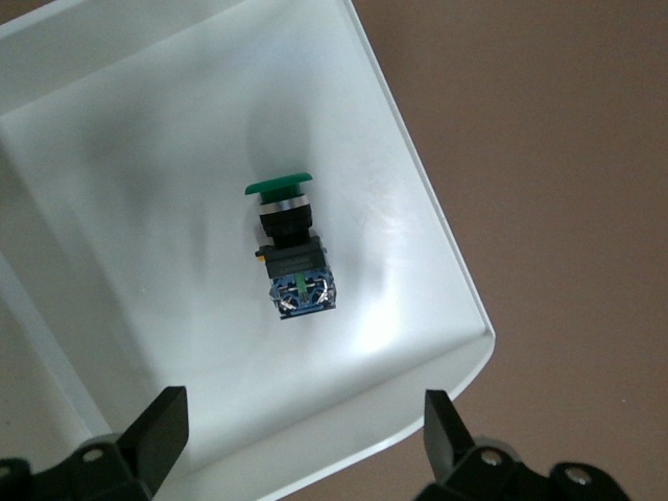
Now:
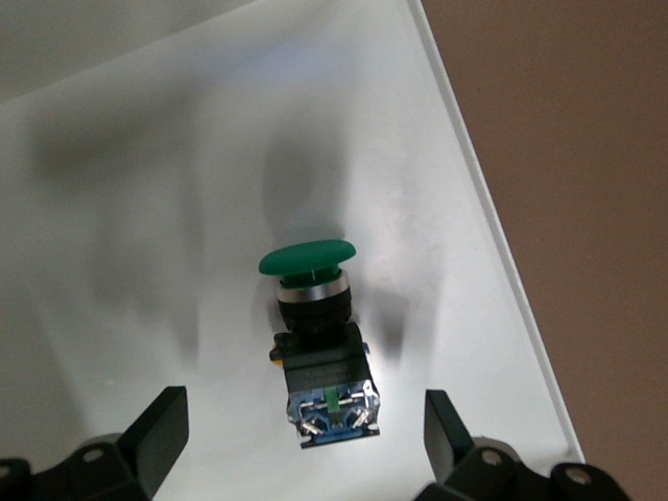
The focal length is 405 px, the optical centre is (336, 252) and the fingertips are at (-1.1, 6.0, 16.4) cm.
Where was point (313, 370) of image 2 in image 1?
[285, 261]
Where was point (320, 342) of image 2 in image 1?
[290, 242]
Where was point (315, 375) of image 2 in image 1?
[287, 264]
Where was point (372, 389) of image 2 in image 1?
[328, 274]
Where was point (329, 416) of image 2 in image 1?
[299, 296]
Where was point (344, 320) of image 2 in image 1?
[307, 227]
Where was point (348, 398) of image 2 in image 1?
[312, 282]
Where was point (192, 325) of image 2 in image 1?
[200, 242]
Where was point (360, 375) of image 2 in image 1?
[319, 263]
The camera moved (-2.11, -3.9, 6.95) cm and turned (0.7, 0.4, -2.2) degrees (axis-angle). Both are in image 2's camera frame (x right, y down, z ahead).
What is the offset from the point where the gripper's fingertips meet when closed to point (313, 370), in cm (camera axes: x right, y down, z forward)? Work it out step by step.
In image 1: (285, 261)
Lens distortion: small
Corrected for the turn = (285, 261) rotated by (-0.7, -0.4, 2.2) degrees = (282, 264)
Disparity in y = 264 - 370 = -106 px
Pixels from centre = 264 - 252 = 12 px
Depth = (focal length · move down - pixels from centre · move ahead) / disparity = (405 · (-3.9) - 12 · 6.95) / (-106) = (-1579.5 - 83.4) / (-106) = -1662.9 / (-106) = 15.7 cm
Right of the camera = (x - centre x) · depth / focal length = (313 - 336) · 15.7 / 405 = -0.9 cm
Down from the camera = (y - centre y) · depth / focal length = (370 - 252) · 15.7 / 405 = 4.6 cm
From the fingertips = (right, down, depth) - fingertips = (-0.9, 4.6, 15.7) - (-1.1, 6.0, 16.4) = (0.2, -1.4, -0.7) cm
Between the fingers? maybe
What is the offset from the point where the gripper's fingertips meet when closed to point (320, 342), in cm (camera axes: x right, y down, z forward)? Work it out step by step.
In image 1: (290, 242)
Lens distortion: small
Corrected for the turn = (290, 242) rotated by (-0.7, -0.4, 2.2) degrees = (287, 245)
Disparity in y = 245 - 342 = -97 px
Pixels from centre = 245 - 252 = -7 px
Depth = (focal length · move down - pixels from centre · move ahead) / disparity = (405 · (-3.9) - (-7) · 6.95) / (-97) = (-1579.5 - (-48.65)) / (-97) = -1530.85 / (-97) = 15.8 cm
Right of the camera = (x - centre x) · depth / focal length = (320 - 336) · 15.8 / 405 = -0.6 cm
Down from the camera = (y - centre y) · depth / focal length = (342 - 252) · 15.8 / 405 = 3.5 cm
From the fingertips = (right, down, depth) - fingertips = (-0.6, 3.5, 15.8) - (-1.1, 6.0, 16.4) = (0.5, -2.5, -0.6) cm
Between the fingers? no
